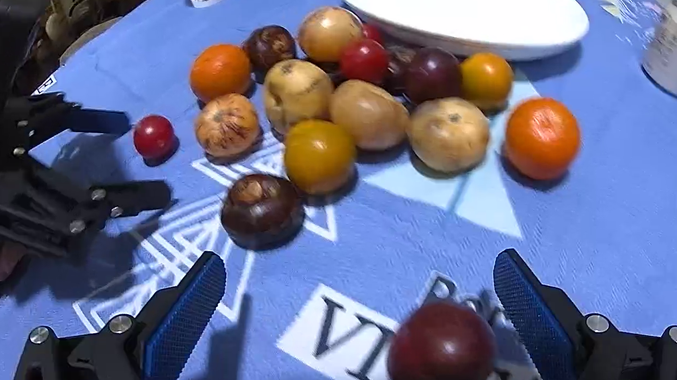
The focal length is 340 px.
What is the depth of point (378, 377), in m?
0.113
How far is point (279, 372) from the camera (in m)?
0.114
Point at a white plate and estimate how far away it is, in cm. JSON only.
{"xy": [460, 2], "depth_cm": 32.5}
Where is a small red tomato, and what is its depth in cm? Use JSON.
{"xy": [363, 59], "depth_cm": 19.5}
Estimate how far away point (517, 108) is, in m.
0.171
